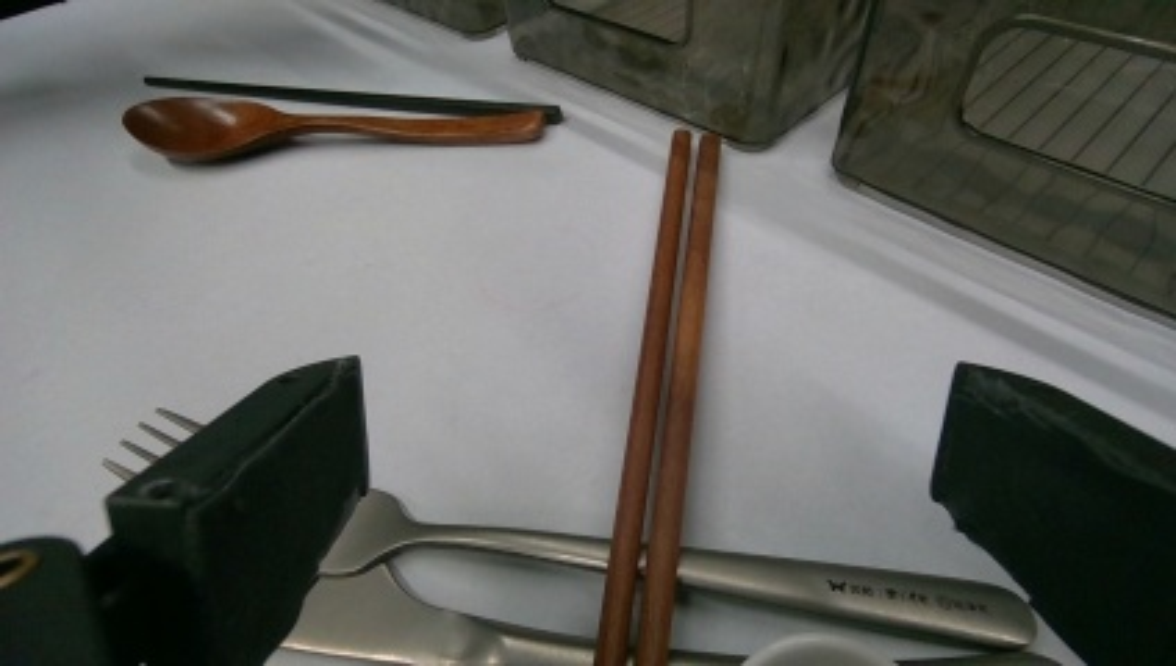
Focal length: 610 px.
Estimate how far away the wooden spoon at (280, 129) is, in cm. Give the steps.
Physical size: about 17.9 cm
Opposite edges: (126, 129), (542, 129)
Size in the image = 542 - 126 = 416 px
Depth = focal length * physical size / size in the image = 610 * 17.9 / 416 = 26.2 cm
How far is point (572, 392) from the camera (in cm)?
16.2
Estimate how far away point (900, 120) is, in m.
0.179
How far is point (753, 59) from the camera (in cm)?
20.1
